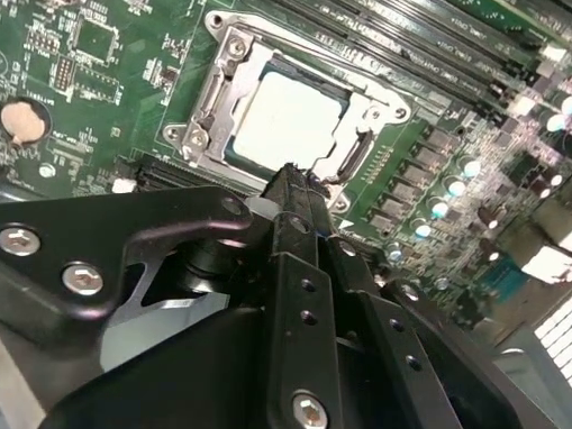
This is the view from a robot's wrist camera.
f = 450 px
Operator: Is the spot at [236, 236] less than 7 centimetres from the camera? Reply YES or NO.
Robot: NO
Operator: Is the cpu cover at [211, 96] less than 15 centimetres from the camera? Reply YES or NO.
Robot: NO
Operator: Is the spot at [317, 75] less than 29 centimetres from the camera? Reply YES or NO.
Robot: YES
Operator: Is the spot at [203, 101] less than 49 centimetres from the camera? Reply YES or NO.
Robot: YES
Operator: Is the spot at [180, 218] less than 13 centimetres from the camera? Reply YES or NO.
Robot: YES
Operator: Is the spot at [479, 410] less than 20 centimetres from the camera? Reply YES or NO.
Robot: YES
